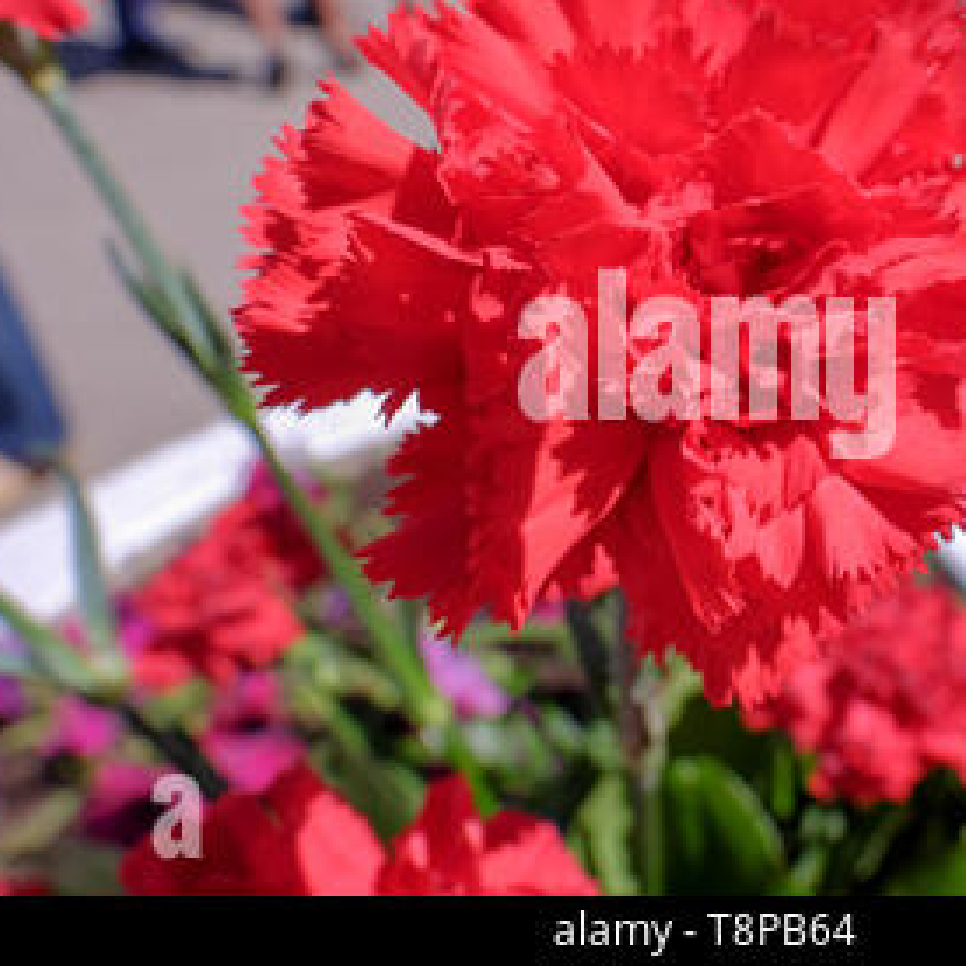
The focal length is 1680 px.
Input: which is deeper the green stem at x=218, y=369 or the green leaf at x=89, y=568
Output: Probably the green leaf.
